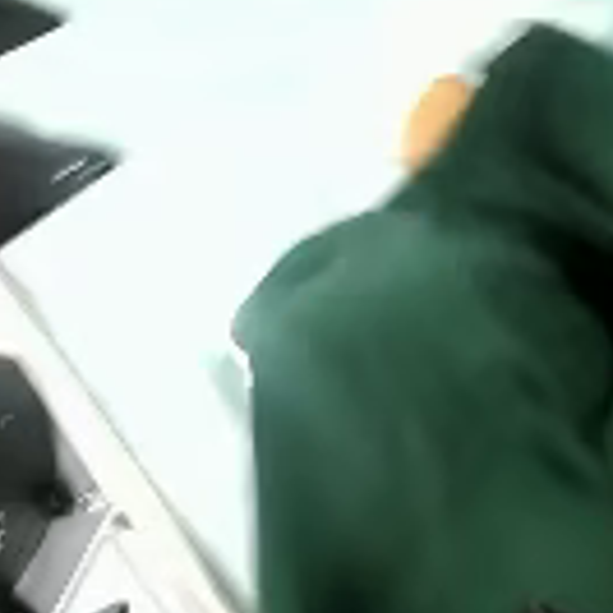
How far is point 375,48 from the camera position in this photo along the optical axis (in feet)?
1.268

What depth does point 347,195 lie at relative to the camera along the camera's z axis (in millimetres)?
393

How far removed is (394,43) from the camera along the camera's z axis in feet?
1.251

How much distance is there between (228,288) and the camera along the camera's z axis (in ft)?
1.418

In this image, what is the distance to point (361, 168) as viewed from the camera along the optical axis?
0.389 metres

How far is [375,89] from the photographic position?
0.386 meters
